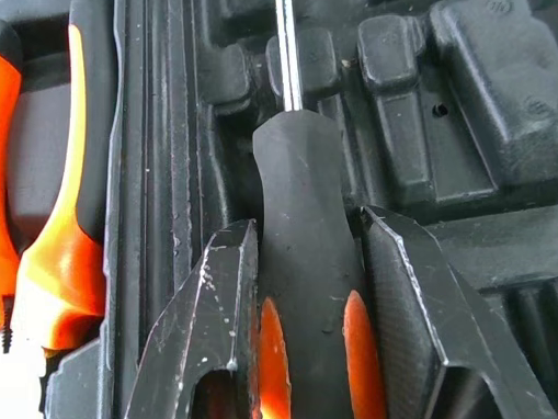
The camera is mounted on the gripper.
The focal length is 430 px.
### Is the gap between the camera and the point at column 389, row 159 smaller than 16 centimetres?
yes

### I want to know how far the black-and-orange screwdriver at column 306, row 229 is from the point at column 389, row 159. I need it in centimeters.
approximately 3 centimetres

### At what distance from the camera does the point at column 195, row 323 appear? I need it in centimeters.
approximately 6 centimetres

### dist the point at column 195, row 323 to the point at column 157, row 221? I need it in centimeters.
approximately 4 centimetres

